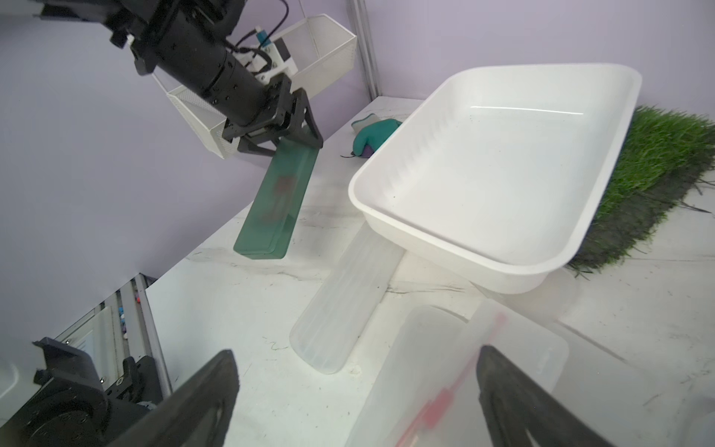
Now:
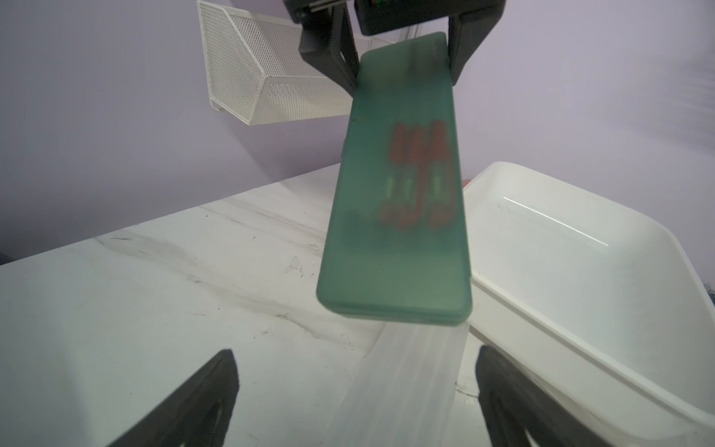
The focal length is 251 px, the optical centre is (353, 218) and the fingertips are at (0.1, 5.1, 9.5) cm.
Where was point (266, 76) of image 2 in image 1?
[209, 130]
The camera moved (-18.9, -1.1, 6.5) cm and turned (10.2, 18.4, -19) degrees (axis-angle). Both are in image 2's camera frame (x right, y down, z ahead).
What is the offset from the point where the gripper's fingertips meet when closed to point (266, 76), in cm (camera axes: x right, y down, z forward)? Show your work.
Match in image 1: (209, 130)
Lens distortion: small
Without the rotation = (209, 130) rotated by (-10.2, -18.4, 19) degrees = (132, 98)
Shift in x = 132 - 266 = -134 px
Pixels from centre = 132 - 353 = -221 px
Depth = (focal length * move right - pixels from centre * move ahead) / shift = (251 * (-18.9) - (-221) * 6.5) / (-134) = (-4743.9 - (-1436.5)) / (-134) = -3307.4 / (-134) = 24.7 cm
Right of the camera: about -8.5 cm
Down from the camera: about -13.1 cm
From the fingertips = (right, down, depth) - fingertips = (-8.5, -13.1, 24.7) - (0.1, 5.1, 9.5) = (-8.6, -18.2, 15.2) cm
Between the fingers? no
